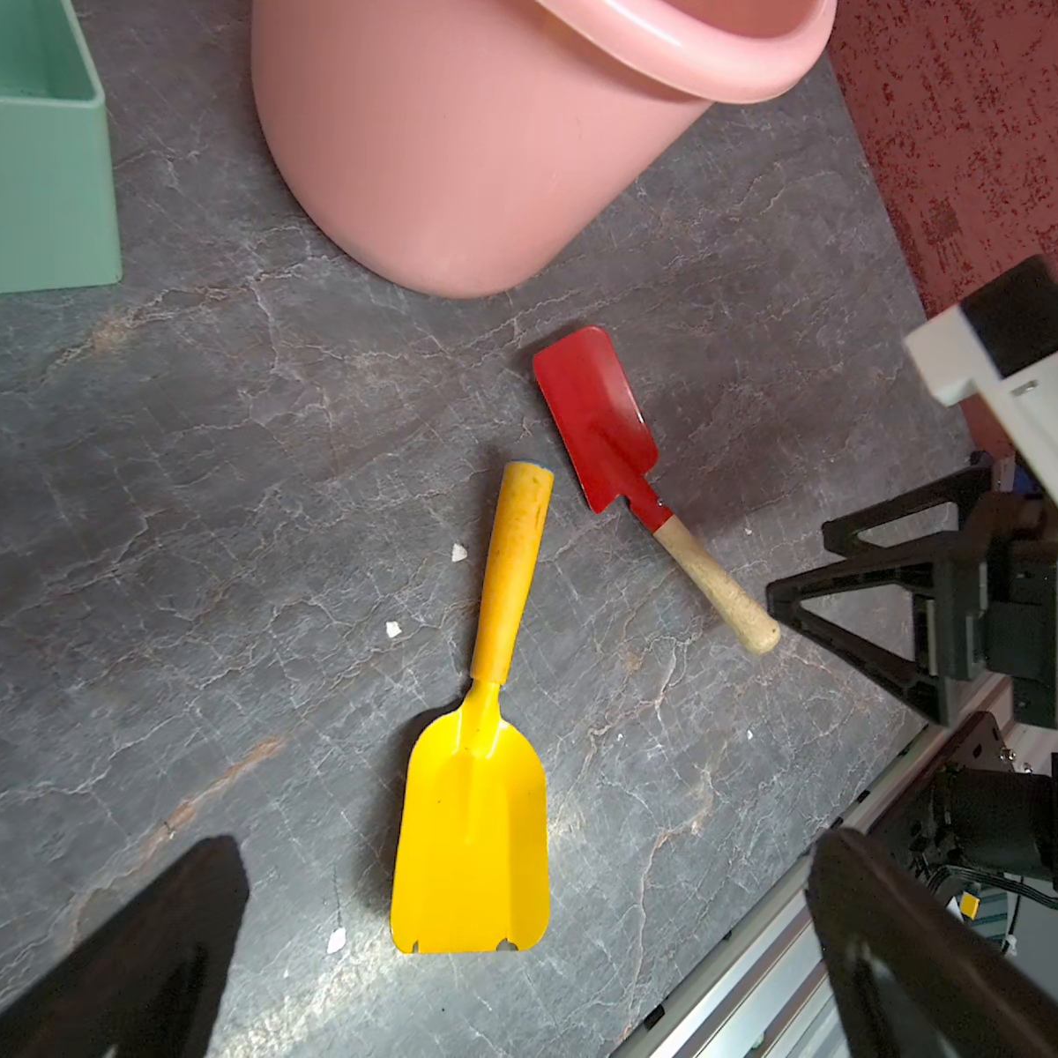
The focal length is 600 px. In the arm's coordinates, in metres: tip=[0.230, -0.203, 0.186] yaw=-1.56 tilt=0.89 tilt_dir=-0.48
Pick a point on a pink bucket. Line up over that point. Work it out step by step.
Pink bucket: at (460, 122)
Going straight down, the gripper lands at: (308, 773)
Error right in the image: about 0.008 m
Error up in the image: about 0.204 m
Image right, in the arm's axes = (cos(yaw), sin(yaw)) = (cos(-1.56), sin(-1.56)) = (0.011, -1.000)
Image up, in the arm's axes = (-sin(yaw), cos(yaw)) = (1.000, 0.011)
Move = error right * image right + error up * image up = 0.008 * (0.011, -1.000) + 0.204 * (1.000, 0.011) = (0.204, -0.006) m
Goal = tip + move = (0.230, -0.203) + (0.204, -0.006) = (0.434, -0.209) m
Distance to move = sqrt(0.204^2 + (-0.006)^2) = 0.204 m
Lined up to begin with (within 0.02 m)? 0.204 >= 0.02, so no
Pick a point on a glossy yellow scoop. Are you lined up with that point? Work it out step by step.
Glossy yellow scoop: at (473, 897)
Going straight down, the gripper lands at: (308, 773)
Error right in the image: about 0.067 m
Error up in the image: about -0.048 m
Image right, in the arm's axes = (cos(yaw), sin(yaw)) = (cos(-1.56), sin(-1.56)) = (0.011, -1.000)
Image up, in the arm's axes = (-sin(yaw), cos(yaw)) = (1.000, 0.011)
Move = error right * image right + error up * image up = 0.067 * (0.011, -1.000) + (-0.048) * (1.000, 0.011) = (-0.047, -0.068) m
Goal = tip + move = (0.230, -0.203) + (-0.047, -0.068) = (0.183, -0.271) m
Distance to move = sqrt((-0.047)^2 + (-0.068)^2) = 0.083 m
Lined up (within 0.02 m)? 0.083 >= 0.02, so no
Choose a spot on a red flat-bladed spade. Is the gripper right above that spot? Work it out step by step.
Red flat-bladed spade: at (577, 368)
Going straight down, the gripper lands at: (308, 773)
Error right in the image: about 0.129 m
Error up in the image: about 0.203 m
Image right, in the arm's axes = (cos(yaw), sin(yaw)) = (cos(-1.56), sin(-1.56)) = (0.011, -1.000)
Image up, in the arm's axes = (-sin(yaw), cos(yaw)) = (1.000, 0.011)
Move = error right * image right + error up * image up = 0.129 * (0.011, -1.000) + 0.203 * (1.000, 0.011) = (0.204, -0.127) m
Goal = tip + move = (0.230, -0.203) + (0.204, -0.127) = (0.434, -0.330) m
Distance to move = sqrt(0.204^2 + (-0.127)^2) = 0.240 m
Lined up (within 0.02 m)? 0.240 >= 0.02, so no
